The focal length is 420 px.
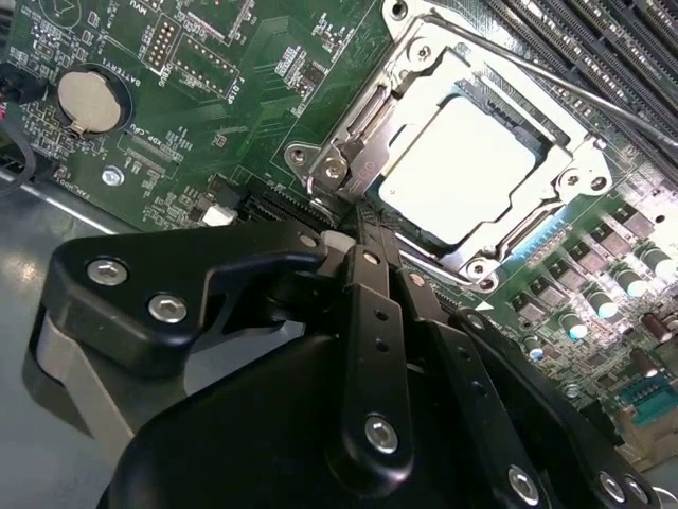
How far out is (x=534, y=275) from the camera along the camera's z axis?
0.173m

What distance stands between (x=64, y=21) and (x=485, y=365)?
160 mm

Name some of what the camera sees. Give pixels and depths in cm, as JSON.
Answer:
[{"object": "pale silvery square cpu", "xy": [457, 169], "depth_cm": 14.2}, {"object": "thin silvery cpu cover", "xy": [418, 76], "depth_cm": 12.9}, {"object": "motherboard", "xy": [244, 95], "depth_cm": 13.9}]

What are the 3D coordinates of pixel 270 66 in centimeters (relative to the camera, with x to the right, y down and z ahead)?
(-2.1, -6.0, 13.4)

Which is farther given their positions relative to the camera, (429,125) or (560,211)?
(560,211)

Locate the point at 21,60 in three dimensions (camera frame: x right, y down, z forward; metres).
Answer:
(-0.102, -0.062, 0.135)

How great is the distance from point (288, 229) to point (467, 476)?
0.230 ft

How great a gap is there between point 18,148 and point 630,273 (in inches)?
9.27

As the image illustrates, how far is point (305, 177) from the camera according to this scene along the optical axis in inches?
5.98

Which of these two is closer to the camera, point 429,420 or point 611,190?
point 429,420

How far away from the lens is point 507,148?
0.454 ft

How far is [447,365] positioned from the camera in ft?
0.284

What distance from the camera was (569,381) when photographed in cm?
20.5

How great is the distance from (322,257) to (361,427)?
2.14 inches

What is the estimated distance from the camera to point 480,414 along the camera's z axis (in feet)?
0.251

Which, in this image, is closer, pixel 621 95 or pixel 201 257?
pixel 201 257

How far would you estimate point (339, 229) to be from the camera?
15.7 cm

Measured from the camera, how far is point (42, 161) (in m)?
0.150
